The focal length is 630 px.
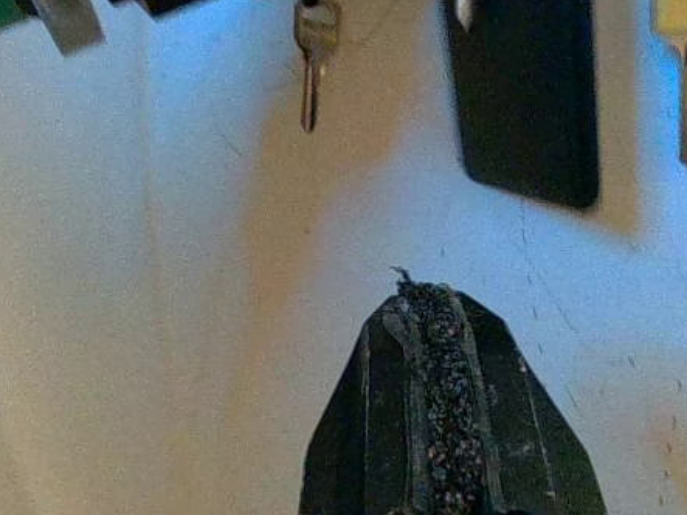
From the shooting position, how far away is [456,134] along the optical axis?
0.194 m

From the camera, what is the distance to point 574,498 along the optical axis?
7.0 centimetres

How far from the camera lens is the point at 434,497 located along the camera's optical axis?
68mm

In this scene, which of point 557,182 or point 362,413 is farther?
point 557,182

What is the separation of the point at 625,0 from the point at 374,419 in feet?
0.403

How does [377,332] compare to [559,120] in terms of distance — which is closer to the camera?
[377,332]

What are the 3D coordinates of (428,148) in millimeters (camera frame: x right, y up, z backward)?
(28, 35, -201)

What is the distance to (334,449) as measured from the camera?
0.076m

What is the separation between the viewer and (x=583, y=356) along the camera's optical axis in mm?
180

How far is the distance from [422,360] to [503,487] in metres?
0.019

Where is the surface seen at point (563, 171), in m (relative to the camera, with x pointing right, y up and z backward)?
(0.058, 0.023, -0.163)

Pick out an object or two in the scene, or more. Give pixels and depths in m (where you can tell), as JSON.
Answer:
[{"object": "small silver key", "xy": [314, 56], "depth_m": 0.197}, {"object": "black tag", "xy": [526, 44]}]

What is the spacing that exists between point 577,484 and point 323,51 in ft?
0.518

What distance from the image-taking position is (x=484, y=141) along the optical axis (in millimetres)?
183

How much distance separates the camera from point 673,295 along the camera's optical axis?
0.519ft

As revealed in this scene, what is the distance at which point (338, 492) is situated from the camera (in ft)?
0.234

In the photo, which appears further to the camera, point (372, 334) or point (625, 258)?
point (625, 258)

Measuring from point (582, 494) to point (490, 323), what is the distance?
0.96 inches
